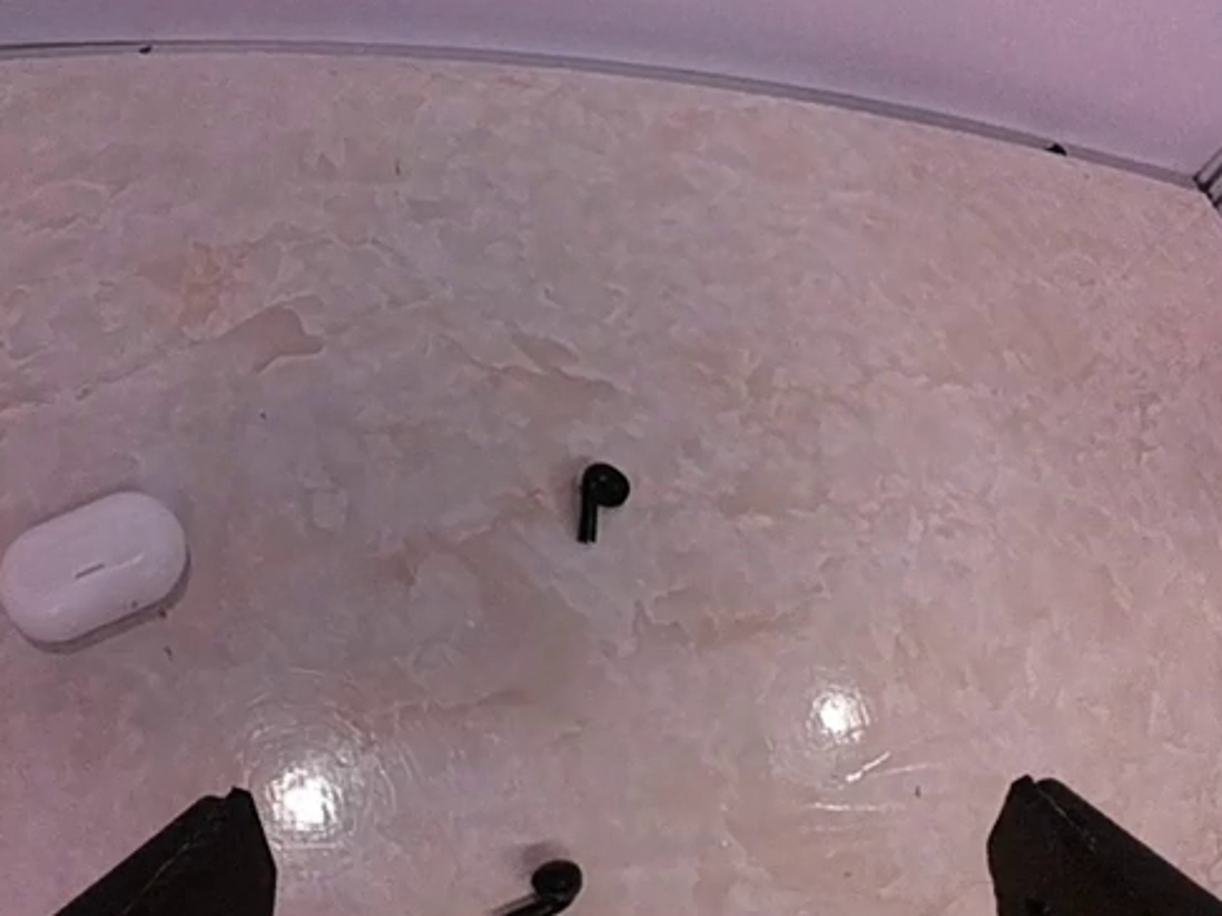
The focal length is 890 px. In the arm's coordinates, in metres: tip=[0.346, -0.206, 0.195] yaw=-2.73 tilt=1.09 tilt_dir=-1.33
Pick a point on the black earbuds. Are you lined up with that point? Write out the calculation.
Black earbuds: at (600, 498)
Where the gripper would land if lowered vertically: (444, 910)
Gap right in the picture ≈ 0.049 m
Gap up in the picture ≈ 0.151 m
Picture right, in the arm's axes = (cos(yaw), sin(yaw)) = (cos(-2.73), sin(-2.73)) = (-0.916, -0.400)
Picture up, in the arm's axes = (-sin(yaw), cos(yaw)) = (0.400, -0.916)
Move = gap right · picture right + gap up · picture up = 0.049 · (-0.916, -0.400) + 0.151 · (0.400, -0.916) = (0.016, -0.158) m
Goal = tip + move = (0.346, -0.206) + (0.016, -0.158) = (0.362, -0.364) m
Distance to move = √(0.016² + (-0.158)²) = 0.159 m
Lined up (within 0.02 m)? 0.159 ≥ 0.02, so no
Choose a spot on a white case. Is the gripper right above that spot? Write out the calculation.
White case: at (94, 565)
Where the gripper would land if lowered vertically: (444, 910)
Gap right in the picture ≈ -0.122 m
Gap up in the picture ≈ 0.090 m
Picture right, in the arm's axes = (cos(yaw), sin(yaw)) = (cos(-2.73), sin(-2.73)) = (-0.916, -0.400)
Picture up, in the arm's axes = (-sin(yaw), cos(yaw)) = (0.400, -0.916)
Move = gap right · picture right + gap up · picture up = -0.122 · (-0.916, -0.400) + 0.090 · (0.400, -0.916) = (0.148, -0.034) m
Goal = tip + move = (0.346, -0.206) + (0.148, -0.034) = (0.494, -0.240) m
Distance to move = √(0.148² + (-0.034)²) = 0.152 m
Lined up (within 0.02 m)? 0.152 ≥ 0.02, so no
